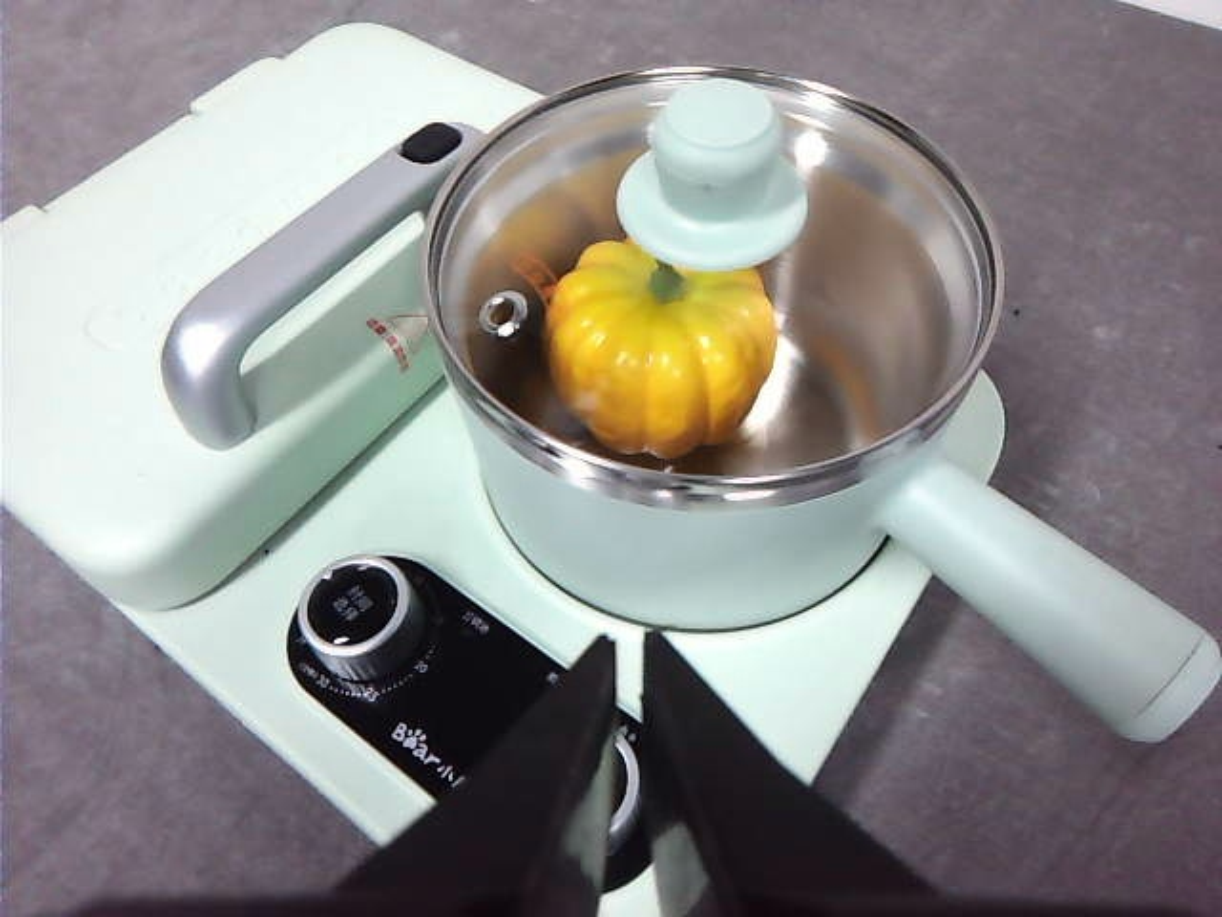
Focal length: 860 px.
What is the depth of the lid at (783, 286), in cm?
23.0
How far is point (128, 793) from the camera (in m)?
0.301
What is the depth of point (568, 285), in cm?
28.8
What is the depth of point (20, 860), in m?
0.289
